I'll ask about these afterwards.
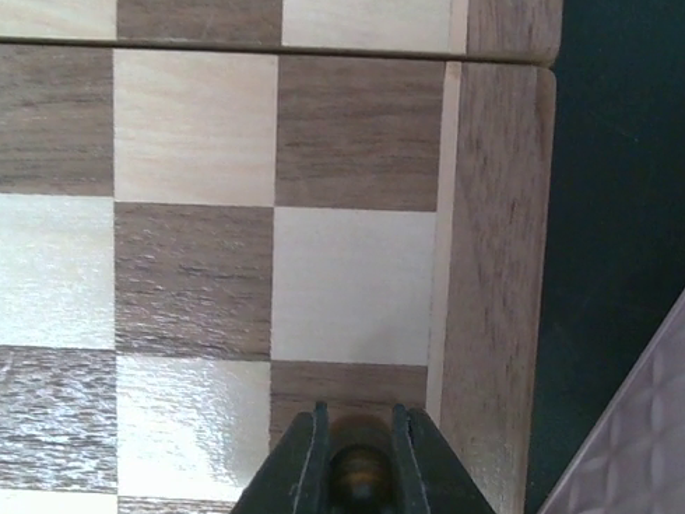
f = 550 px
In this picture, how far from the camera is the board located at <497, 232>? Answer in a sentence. From the viewpoint of this photo, the board located at <497, 232> is 0.103 metres away.
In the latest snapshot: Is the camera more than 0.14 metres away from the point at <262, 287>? no
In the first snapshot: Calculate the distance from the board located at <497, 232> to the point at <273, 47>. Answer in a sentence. Measured point to point, the board located at <497, 232> and the point at <273, 47> are 0.054 metres apart.
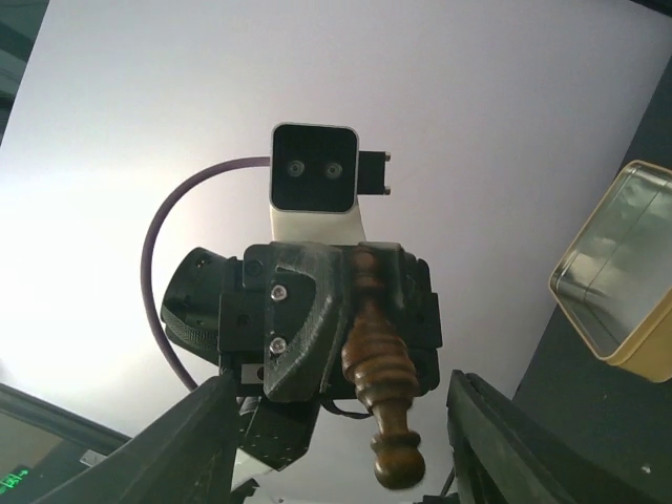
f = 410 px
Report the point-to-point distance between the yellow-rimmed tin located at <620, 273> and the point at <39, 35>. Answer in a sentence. The direct distance between the yellow-rimmed tin located at <620, 273> and the point at <39, 35> works out to 0.973 metres.
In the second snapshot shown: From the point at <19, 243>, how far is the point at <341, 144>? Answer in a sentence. The distance from the point at <19, 243> to the point at <341, 144> is 0.791 metres.
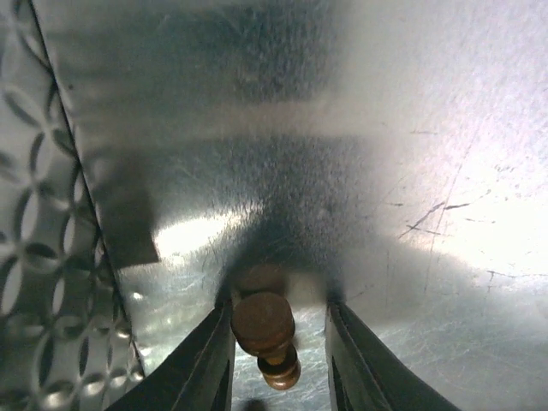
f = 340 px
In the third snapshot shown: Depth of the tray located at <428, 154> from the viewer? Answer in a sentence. From the look of it, the tray located at <428, 154> is 0.077 metres from the camera.
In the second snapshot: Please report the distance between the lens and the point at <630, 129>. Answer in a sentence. The depth of the point at <630, 129> is 0.654 metres.
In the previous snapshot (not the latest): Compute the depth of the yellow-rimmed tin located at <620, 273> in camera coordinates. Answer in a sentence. The range from the camera to the yellow-rimmed tin located at <620, 273> is 0.503 metres.
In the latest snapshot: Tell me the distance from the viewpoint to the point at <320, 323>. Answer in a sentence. The camera is separated from the point at <320, 323> by 0.098 metres.
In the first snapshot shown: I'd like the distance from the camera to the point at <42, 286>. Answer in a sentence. In camera coordinates, the point at <42, 286> has a depth of 0.106 metres.
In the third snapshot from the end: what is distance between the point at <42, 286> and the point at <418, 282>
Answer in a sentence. The estimated distance from the point at <418, 282> to the point at <42, 286> is 0.073 metres.
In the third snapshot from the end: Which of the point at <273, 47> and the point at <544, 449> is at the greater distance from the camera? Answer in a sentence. As for the point at <273, 47> and the point at <544, 449>, the farther away is the point at <544, 449>.
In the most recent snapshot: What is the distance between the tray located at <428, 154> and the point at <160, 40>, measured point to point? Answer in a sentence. In the real scene, the tray located at <428, 154> and the point at <160, 40> are separated by 0.064 metres, point to point.
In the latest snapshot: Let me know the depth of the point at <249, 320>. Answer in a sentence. The camera's distance to the point at <249, 320> comes out to 0.084 metres.
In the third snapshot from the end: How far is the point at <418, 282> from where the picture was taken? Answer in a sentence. Along the camera's viewing axis, the point at <418, 282> is 0.105 metres out.
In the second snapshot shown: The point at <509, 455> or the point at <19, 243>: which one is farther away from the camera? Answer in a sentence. Comparing the point at <19, 243> and the point at <509, 455>, the more distant object is the point at <19, 243>.
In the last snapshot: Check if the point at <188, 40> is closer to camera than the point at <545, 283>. yes
